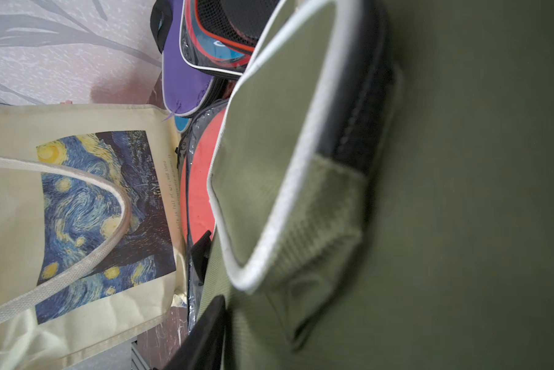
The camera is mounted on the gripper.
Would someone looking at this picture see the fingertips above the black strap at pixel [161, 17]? no
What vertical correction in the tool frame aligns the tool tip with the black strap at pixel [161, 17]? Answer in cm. up by 16.1 cm
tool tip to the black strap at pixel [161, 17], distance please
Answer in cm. 39.9 cm
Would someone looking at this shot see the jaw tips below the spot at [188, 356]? no
